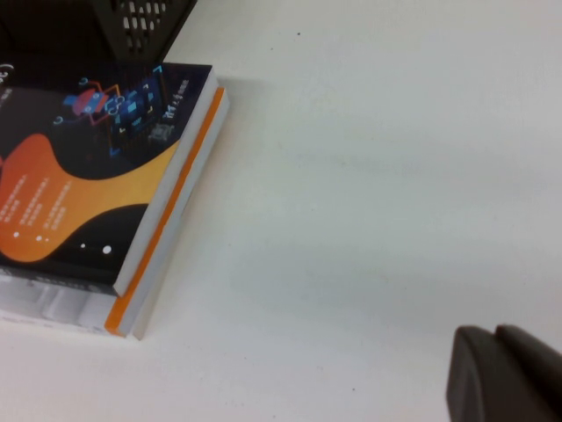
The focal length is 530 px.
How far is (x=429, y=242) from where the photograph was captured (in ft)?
1.08

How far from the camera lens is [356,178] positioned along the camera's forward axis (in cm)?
36.5

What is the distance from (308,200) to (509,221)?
12.6 centimetres

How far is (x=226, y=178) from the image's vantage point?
1.240 ft

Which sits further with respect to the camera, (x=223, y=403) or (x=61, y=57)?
(x=61, y=57)

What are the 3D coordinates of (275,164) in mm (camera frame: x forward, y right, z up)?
(381, -3, 41)

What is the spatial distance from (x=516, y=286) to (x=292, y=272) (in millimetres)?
129

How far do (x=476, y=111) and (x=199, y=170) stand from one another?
0.671 feet

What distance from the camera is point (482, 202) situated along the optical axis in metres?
0.34

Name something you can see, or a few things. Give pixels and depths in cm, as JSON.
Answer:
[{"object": "black-and-orange book", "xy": [88, 193], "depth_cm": 32.0}]

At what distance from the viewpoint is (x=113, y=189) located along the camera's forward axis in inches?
12.61

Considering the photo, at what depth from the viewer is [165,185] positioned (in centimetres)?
32.8

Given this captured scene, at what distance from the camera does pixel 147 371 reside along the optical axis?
0.985ft

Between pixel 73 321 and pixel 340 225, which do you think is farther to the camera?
pixel 340 225

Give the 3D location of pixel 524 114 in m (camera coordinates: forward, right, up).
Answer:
(0.383, 0.175, 0.077)

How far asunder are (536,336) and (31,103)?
1.148ft

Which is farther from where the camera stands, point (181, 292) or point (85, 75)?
point (85, 75)

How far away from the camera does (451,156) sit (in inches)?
14.47
